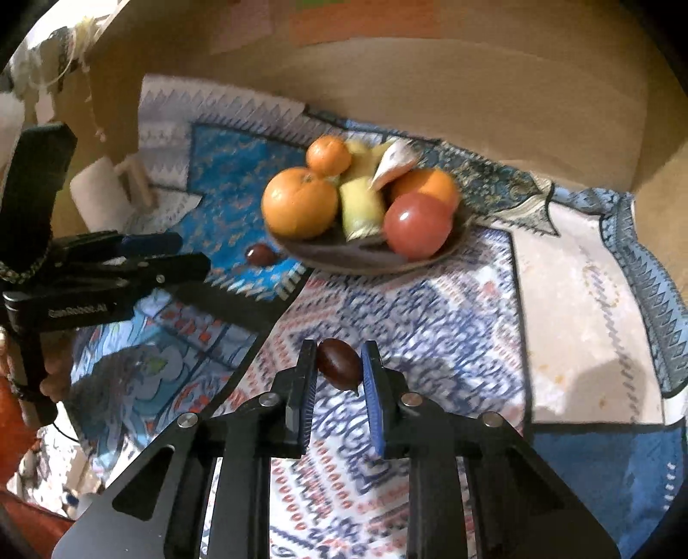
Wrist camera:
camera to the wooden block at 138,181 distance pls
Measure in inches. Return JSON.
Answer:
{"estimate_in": 11.6}
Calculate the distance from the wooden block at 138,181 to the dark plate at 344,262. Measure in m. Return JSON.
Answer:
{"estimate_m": 0.351}
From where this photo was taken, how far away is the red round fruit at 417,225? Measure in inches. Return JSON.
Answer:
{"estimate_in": 6.4}
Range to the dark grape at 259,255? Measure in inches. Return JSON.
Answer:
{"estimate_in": 8.7}
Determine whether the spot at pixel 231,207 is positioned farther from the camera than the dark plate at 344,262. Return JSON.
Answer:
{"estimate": true}
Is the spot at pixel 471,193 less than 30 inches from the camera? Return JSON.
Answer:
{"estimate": true}
